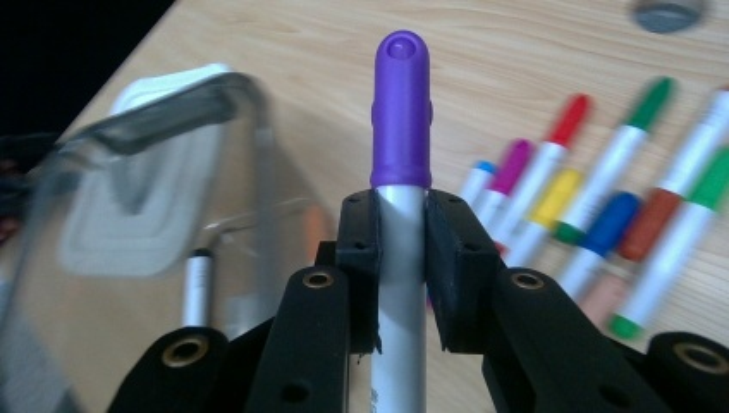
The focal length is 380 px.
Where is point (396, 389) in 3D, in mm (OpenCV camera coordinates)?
(9, 48, 98)

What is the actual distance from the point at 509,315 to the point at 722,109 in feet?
0.892

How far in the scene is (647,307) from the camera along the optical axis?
20.6cm

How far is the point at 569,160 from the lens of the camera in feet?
0.865

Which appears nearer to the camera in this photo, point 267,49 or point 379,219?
point 379,219

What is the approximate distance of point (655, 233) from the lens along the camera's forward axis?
0.218 meters

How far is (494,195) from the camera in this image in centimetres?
25.6

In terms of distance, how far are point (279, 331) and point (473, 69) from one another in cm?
31.3

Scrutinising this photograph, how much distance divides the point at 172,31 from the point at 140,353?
407 mm

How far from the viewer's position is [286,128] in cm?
36.2

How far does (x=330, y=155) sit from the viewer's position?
13.08 inches

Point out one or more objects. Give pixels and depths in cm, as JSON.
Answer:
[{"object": "purple-capped marker", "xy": [401, 172], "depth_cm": 10.3}]

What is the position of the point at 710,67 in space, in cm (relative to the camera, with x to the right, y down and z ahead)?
(24.0, -9.5, 25.7)

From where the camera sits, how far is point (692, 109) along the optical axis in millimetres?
251

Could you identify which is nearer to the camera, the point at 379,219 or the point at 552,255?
the point at 379,219

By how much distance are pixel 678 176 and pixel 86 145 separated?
37.3 centimetres

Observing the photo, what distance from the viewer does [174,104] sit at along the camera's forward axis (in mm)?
229
